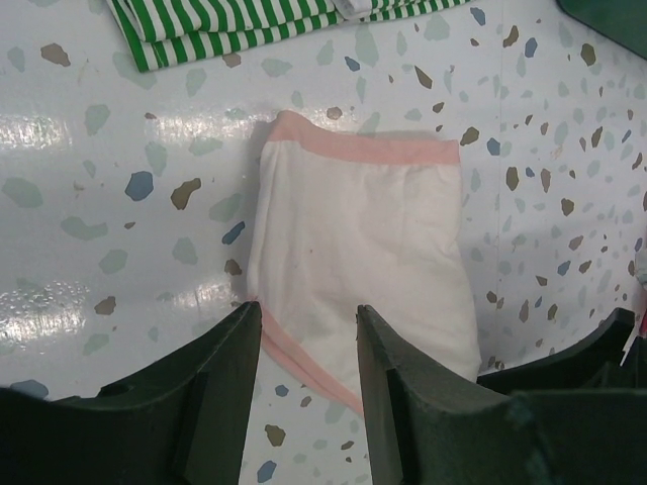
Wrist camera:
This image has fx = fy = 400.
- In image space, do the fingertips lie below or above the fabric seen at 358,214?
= below
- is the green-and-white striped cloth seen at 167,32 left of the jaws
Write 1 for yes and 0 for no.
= 1
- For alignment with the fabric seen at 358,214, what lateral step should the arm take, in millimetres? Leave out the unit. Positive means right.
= 26
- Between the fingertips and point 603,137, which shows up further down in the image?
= the fingertips
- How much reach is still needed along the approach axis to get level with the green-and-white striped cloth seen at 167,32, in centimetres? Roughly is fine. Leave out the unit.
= 11
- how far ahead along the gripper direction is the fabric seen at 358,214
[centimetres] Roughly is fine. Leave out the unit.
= 9
